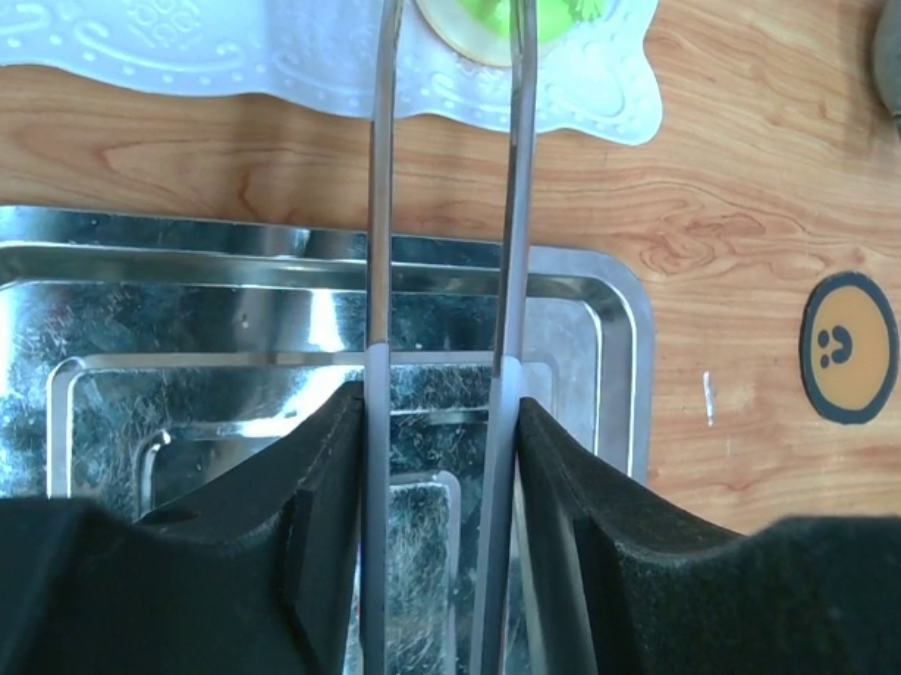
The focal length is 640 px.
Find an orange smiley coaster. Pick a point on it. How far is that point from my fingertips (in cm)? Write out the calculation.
Where the fingertips would meet: pixel (442, 408), depth: about 14.9 cm
Orange smiley coaster: pixel (851, 345), depth: about 34.7 cm
Ahead = object depth - fingertip depth = 34.7 - 14.9 = 19.8 cm
Right of the fingertips: about 22.5 cm
Down from the fingertips: about -0.9 cm
Total distance = sqrt(ahead^2 + right^2 + down^2) = sqrt(19.8^2 + 22.5^2 + (-0.9)^2) = 30.0 cm
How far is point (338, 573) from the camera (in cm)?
10.1
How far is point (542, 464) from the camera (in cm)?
9.9
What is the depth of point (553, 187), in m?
0.25
